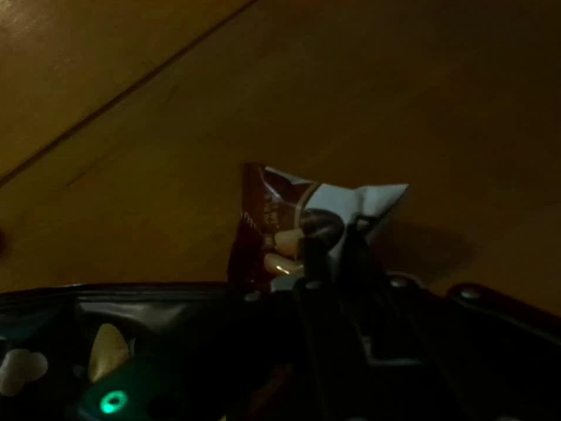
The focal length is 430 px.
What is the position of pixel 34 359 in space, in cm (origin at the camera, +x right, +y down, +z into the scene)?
(-9.7, 5.9, 16.4)

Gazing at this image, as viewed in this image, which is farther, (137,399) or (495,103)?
(495,103)

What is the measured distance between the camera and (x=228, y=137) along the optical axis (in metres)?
0.204

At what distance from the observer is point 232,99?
0.667ft

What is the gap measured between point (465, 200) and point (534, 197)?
3.1 centimetres

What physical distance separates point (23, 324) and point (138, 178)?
8.0cm

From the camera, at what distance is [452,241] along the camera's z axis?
0.673 feet

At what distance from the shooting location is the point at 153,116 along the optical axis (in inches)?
8.02

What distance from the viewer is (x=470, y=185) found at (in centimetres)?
20.4

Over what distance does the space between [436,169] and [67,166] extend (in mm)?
177

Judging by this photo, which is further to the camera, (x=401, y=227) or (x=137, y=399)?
(x=401, y=227)

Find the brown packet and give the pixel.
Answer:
[265, 206]

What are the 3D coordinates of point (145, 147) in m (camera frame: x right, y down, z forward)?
(-0.066, -0.030, 0.204)

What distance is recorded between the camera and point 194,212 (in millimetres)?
205

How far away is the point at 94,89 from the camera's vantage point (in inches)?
8.01

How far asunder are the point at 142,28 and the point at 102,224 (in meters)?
0.097

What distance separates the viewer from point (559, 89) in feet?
0.666
